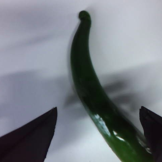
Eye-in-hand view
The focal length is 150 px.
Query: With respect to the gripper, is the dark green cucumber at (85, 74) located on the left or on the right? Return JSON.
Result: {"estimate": "left"}
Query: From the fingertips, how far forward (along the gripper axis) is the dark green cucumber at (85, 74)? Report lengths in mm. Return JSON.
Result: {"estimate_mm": 11}
